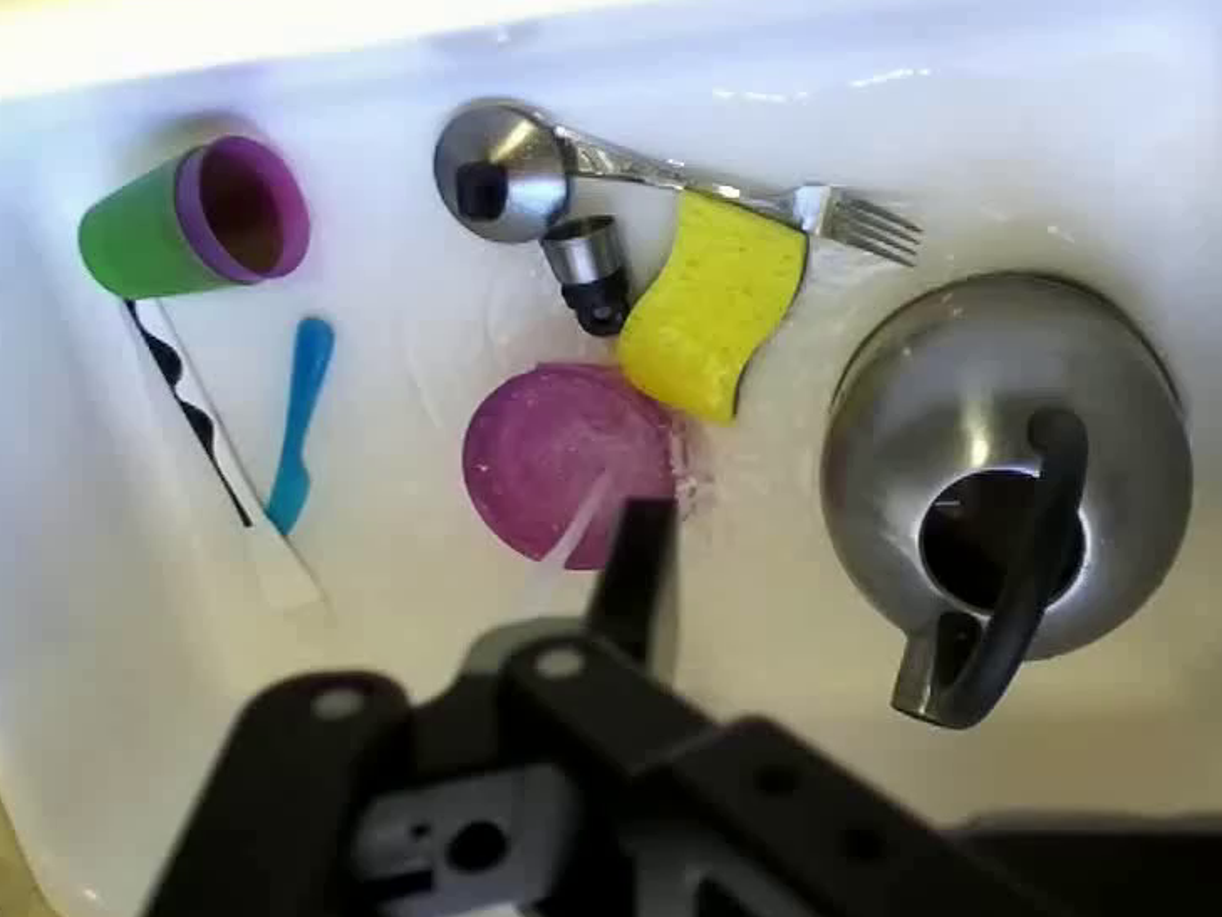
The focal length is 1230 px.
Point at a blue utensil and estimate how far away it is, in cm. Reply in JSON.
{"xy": [300, 423], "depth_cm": 74.2}
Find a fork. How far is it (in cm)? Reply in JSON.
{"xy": [850, 218], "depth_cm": 63.5}
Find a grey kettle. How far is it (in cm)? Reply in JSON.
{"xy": [1009, 463], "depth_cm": 55.0}
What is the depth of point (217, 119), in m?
0.671
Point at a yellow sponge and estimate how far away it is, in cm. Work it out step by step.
Position in the image: (713, 304)
Endpoints: (667, 405), (752, 212)
Size in the image = sqrt((752 - 667)^2 + (405 - 212)^2) = 211 px
True size ≈ 11.9 cm
Depth = focal length * true size / size in the image = 1230 * 11.9 / 211 = 69.4 cm
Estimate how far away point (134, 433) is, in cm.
75.0
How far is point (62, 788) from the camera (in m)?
0.708
